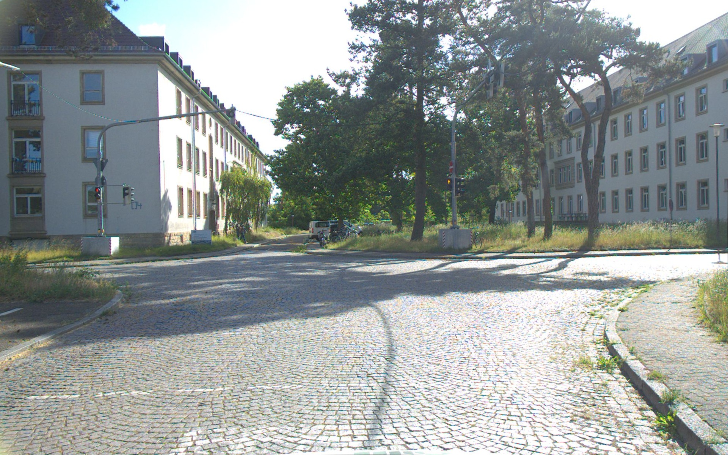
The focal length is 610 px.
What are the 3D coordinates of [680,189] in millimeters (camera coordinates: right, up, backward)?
(25915, 2744, -51099)

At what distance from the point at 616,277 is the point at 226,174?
1859 inches

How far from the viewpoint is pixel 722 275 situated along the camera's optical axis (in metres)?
8.77

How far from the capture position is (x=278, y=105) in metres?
52.1

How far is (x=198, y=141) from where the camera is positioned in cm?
5150

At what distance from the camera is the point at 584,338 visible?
8.25m

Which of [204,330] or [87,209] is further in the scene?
[87,209]

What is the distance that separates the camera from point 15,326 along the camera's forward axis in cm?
959

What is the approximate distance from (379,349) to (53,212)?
38228mm

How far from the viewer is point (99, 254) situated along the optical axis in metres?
30.1

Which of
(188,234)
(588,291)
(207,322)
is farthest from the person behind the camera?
(188,234)

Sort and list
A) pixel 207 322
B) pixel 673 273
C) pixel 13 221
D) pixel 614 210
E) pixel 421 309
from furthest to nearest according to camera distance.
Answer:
pixel 614 210 > pixel 13 221 > pixel 673 273 > pixel 421 309 > pixel 207 322

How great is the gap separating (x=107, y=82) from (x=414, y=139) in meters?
20.6

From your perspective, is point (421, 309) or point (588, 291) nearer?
point (421, 309)

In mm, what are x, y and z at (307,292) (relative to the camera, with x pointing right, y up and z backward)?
(-1368, -1430, -13378)

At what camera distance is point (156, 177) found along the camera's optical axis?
131 feet

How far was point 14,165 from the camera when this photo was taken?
39.4m

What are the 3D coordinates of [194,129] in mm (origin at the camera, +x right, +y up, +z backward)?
(-14242, 7291, -49694)

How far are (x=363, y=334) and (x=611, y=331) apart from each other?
3336mm

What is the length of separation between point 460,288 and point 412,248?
55.4 feet

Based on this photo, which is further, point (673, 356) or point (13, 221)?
point (13, 221)

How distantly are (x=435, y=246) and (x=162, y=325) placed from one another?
21.8m

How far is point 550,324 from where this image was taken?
9.20m
